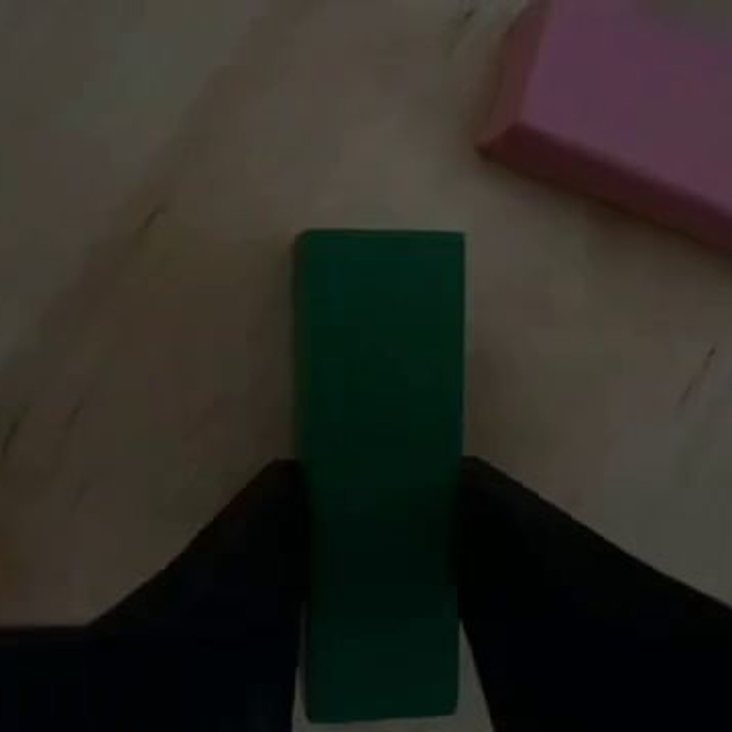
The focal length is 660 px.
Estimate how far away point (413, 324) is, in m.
0.088
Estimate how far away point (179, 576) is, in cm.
6.7
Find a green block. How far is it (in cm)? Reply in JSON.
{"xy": [377, 348], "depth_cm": 8.8}
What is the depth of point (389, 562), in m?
0.089
